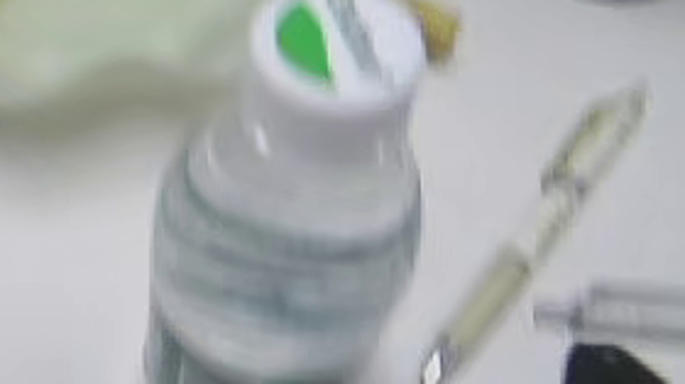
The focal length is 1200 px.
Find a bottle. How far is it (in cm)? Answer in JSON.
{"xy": [285, 228], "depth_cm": 22.9}
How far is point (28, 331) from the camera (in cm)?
35.4
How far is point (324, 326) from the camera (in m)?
0.25
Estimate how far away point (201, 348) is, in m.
0.26
